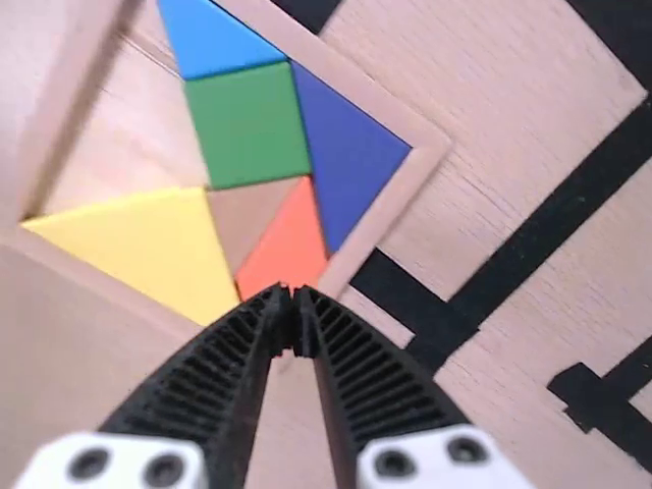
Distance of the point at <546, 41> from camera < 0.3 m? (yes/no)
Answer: yes
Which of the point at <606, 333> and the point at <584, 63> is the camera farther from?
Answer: the point at <606, 333>
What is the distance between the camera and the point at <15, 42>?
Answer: about 0.152 m
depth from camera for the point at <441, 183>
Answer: about 0.173 m
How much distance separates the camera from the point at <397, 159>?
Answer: about 0.162 m
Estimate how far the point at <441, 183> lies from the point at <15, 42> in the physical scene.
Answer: about 0.154 m
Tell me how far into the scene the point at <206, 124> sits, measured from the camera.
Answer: about 0.156 m
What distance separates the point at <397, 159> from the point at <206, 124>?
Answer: about 0.067 m
